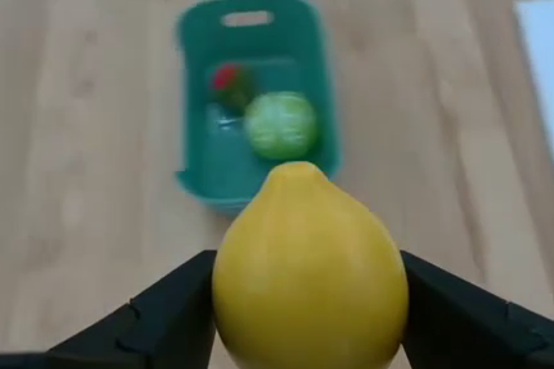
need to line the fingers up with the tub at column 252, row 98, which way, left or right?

left

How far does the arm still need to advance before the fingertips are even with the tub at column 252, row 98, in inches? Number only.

9.0

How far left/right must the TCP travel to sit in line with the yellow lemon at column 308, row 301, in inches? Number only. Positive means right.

-0.1

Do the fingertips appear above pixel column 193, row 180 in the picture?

no

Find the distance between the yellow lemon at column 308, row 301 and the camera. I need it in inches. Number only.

3.2

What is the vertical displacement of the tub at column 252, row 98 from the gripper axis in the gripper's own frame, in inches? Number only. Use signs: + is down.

-0.8

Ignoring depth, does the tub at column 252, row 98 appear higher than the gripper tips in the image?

yes

